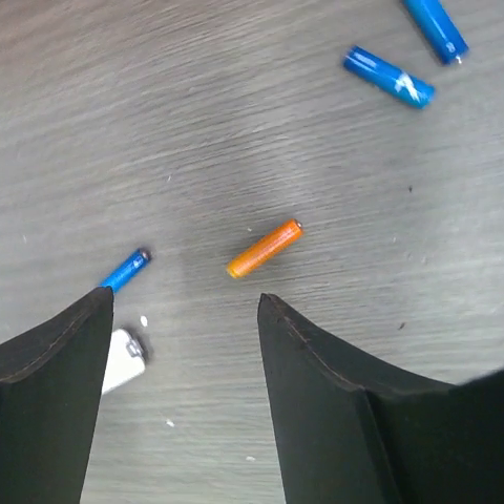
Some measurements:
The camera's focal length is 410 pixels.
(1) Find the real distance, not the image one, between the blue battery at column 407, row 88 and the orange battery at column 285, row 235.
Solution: 84 mm
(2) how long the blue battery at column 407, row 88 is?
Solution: 42 mm
